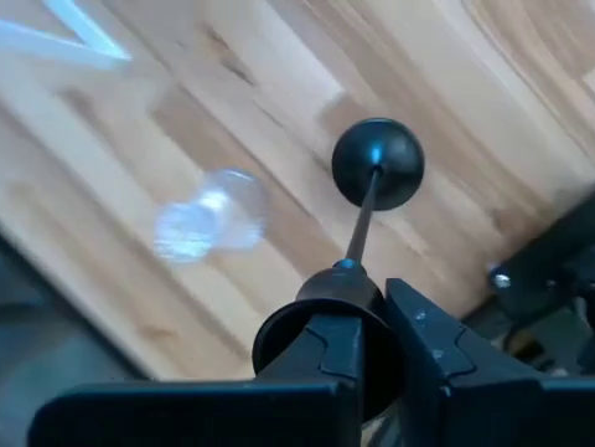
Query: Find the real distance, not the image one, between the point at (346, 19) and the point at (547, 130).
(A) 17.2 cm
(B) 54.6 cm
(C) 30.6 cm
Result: A
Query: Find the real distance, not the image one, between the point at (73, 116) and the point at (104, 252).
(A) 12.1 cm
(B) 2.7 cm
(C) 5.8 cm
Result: A
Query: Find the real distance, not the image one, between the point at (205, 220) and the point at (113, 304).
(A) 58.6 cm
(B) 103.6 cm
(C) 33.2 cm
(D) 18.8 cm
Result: D
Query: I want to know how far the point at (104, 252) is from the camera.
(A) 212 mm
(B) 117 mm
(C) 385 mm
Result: C
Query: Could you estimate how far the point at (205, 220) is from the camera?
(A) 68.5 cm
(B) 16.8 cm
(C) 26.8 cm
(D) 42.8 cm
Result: C
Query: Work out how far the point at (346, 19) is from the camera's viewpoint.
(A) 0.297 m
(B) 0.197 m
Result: A
